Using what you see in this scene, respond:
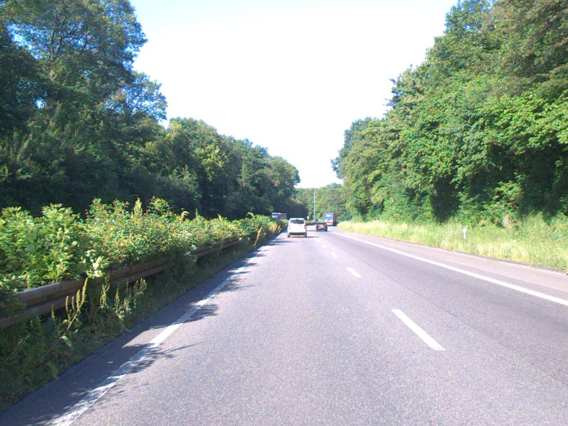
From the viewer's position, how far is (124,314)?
32.8ft

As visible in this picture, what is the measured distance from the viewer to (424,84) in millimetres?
71637

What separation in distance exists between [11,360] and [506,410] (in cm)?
437

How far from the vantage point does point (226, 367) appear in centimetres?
774

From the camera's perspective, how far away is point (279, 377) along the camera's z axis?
7.35 metres

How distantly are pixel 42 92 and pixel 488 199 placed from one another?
4774cm

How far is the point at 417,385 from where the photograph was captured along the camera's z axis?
696 centimetres

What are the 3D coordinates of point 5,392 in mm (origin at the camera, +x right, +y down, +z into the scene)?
(-2337, 1439, 6388)

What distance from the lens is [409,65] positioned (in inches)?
2977

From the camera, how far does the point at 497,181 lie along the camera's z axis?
145 ft

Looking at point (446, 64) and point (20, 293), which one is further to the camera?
point (446, 64)

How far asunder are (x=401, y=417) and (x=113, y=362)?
3.43 m

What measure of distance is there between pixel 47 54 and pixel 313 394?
60354 mm

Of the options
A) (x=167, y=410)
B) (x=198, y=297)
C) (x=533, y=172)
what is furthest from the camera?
(x=533, y=172)

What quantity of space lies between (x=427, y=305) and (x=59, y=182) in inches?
1870

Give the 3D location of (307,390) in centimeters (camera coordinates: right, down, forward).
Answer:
(21, 153, 676)

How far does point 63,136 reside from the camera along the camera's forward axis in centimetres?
6002

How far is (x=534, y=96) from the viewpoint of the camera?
1165 inches

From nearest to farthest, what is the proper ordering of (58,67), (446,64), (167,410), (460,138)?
(167,410) → (460,138) → (446,64) → (58,67)

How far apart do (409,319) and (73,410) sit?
264 inches

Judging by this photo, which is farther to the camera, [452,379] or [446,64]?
[446,64]

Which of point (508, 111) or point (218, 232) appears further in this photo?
point (508, 111)

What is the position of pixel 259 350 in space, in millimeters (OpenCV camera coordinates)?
(-288, 1540, 8811)
